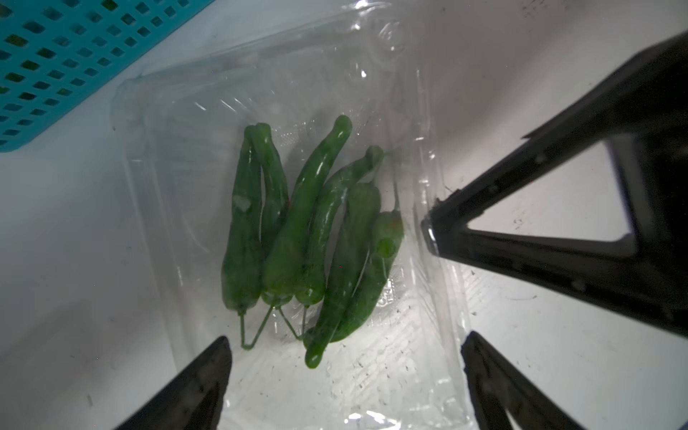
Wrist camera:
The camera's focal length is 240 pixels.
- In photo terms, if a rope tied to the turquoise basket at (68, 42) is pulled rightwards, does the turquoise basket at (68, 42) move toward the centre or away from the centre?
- toward the centre
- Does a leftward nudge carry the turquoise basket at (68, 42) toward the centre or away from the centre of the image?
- away from the centre
